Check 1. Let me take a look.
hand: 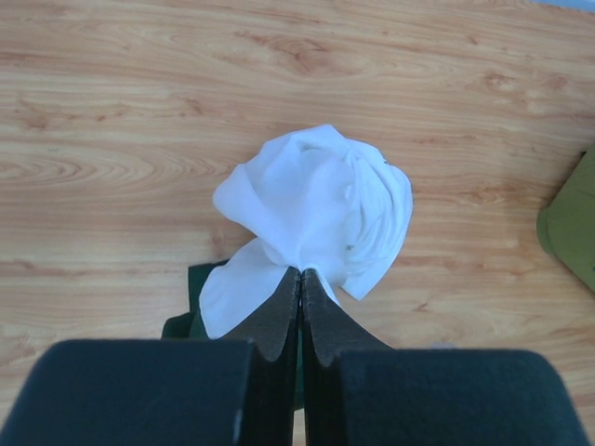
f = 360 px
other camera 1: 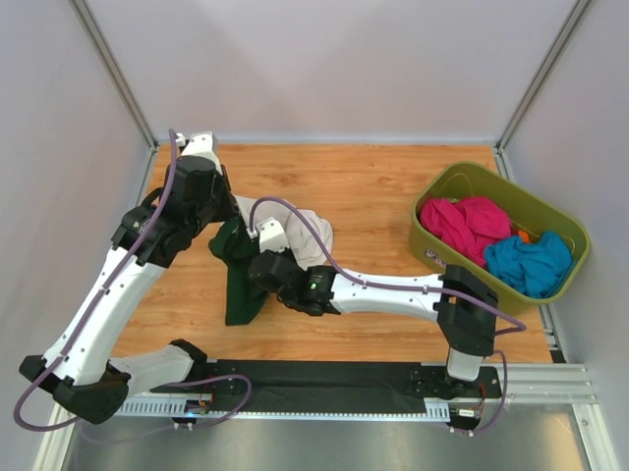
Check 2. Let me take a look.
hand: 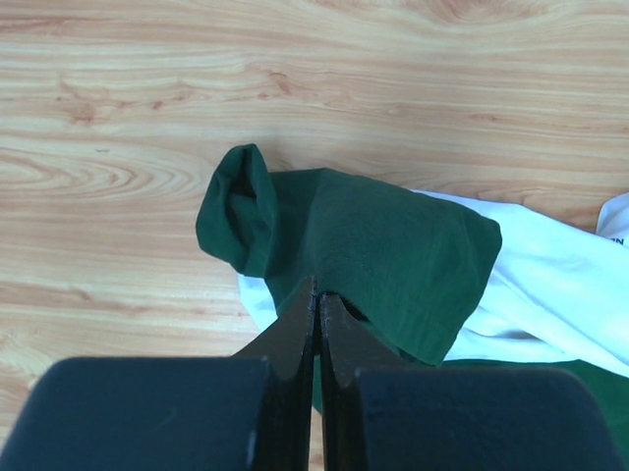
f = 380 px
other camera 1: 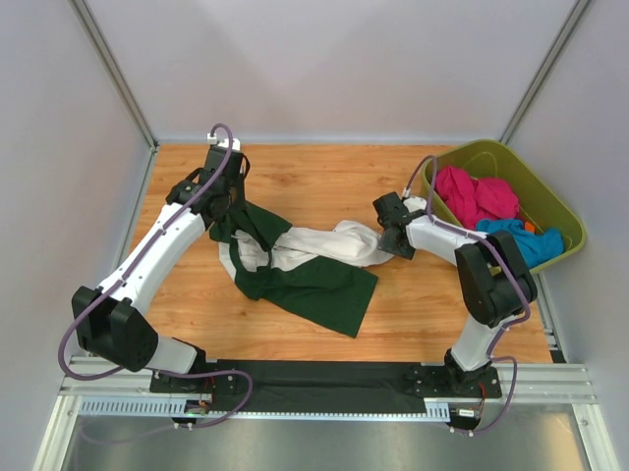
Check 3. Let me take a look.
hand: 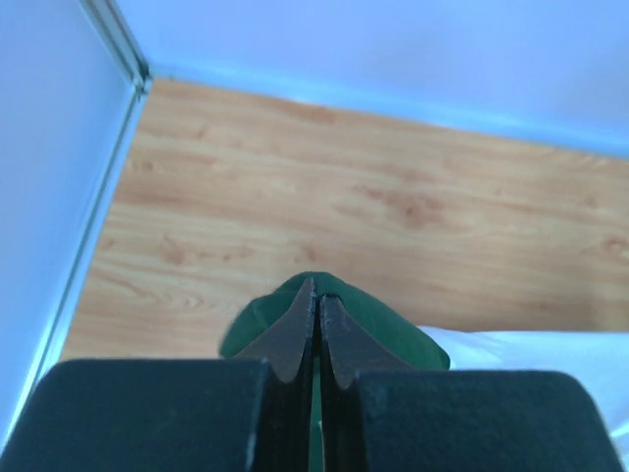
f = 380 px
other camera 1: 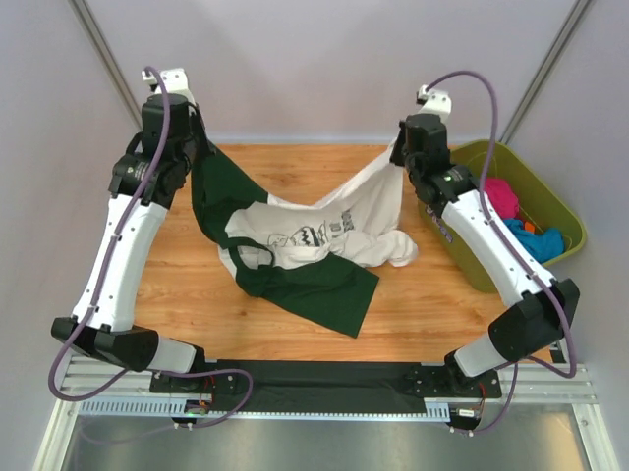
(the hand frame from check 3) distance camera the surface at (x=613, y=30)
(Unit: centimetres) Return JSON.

{"estimate_cm": 44.2}

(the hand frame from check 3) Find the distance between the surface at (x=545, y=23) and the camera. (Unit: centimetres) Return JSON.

{"estimate_cm": 44.6}

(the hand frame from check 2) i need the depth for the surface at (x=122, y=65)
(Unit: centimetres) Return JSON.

{"estimate_cm": 34.2}

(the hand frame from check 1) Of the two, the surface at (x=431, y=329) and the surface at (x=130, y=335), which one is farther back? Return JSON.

{"estimate": "surface at (x=431, y=329)"}

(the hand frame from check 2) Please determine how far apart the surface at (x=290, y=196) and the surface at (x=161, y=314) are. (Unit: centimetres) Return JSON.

{"estimate_cm": 16.8}

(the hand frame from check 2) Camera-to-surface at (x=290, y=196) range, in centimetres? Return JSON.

{"estimate_cm": 31.1}

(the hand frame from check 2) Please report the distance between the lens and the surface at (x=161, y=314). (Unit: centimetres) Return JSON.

{"estimate_cm": 35.6}

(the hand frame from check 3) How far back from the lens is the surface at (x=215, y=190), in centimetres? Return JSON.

{"estimate_cm": 55.2}

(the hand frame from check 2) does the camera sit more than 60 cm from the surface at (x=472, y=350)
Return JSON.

{"estimate": false}

